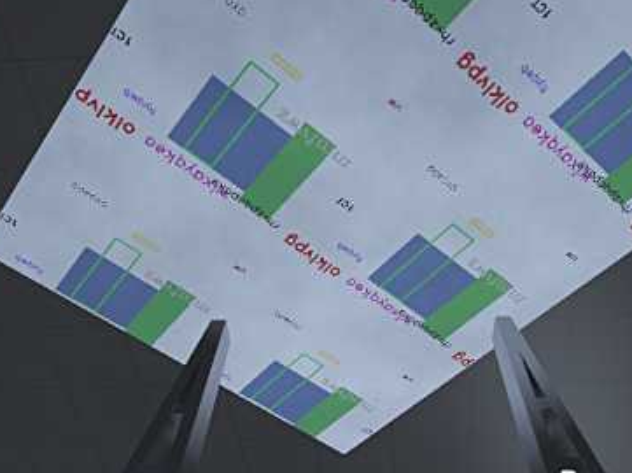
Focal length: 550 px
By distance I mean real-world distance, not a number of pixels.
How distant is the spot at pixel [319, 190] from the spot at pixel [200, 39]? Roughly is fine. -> Roughly 71 mm.
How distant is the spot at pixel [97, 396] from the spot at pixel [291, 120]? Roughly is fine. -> Roughly 195 mm.
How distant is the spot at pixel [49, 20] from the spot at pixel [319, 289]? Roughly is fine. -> Roughly 147 mm.
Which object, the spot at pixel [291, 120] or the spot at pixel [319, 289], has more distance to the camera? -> The spot at pixel [319, 289].
